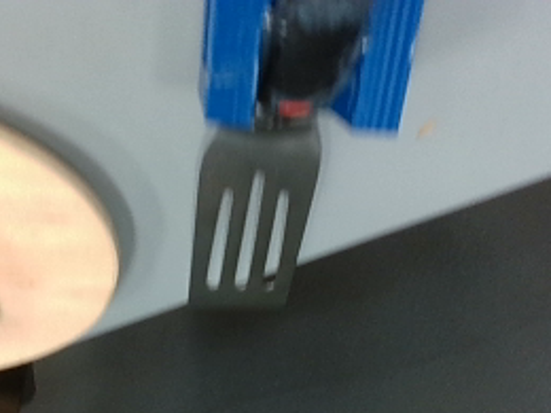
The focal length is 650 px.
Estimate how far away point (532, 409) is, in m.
0.341
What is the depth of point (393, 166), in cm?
23.2
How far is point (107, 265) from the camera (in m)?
0.230
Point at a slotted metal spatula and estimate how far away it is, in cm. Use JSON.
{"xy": [259, 174], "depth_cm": 22.9}
